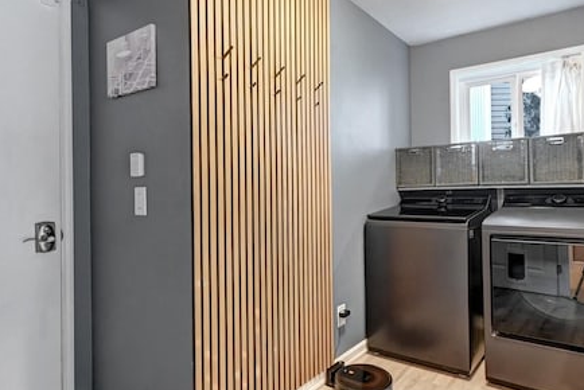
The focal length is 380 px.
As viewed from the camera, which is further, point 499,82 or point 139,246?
point 499,82

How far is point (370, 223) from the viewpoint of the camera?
2856mm

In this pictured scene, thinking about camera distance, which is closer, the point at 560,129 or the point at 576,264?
the point at 576,264

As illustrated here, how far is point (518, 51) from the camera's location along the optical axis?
293cm

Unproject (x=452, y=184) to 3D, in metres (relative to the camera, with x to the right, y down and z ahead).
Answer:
(1.33, -0.08, 2.96)

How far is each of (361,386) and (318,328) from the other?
423 mm

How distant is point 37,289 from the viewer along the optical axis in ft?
7.05

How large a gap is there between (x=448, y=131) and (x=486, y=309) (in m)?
1.69

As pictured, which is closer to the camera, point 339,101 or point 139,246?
point 139,246

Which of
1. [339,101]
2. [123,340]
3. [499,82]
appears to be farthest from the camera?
[499,82]

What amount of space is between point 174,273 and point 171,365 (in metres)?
0.42

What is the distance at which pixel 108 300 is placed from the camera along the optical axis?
2207mm

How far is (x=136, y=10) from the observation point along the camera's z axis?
2.00 m

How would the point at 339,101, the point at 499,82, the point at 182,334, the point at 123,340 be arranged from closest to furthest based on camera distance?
the point at 182,334 → the point at 123,340 → the point at 339,101 → the point at 499,82

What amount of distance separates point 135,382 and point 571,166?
2.98 m

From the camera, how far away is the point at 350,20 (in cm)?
278

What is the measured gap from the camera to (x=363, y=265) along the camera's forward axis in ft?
9.47

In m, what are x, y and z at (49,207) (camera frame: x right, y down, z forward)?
(-1.27, 0.07, 2.19)

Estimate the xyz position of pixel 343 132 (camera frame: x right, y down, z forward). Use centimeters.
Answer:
(38, -45, 268)

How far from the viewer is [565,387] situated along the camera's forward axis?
1963 millimetres

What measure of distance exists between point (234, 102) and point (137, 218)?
0.75 metres

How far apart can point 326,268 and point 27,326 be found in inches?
63.5

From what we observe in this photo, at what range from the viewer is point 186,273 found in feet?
5.73
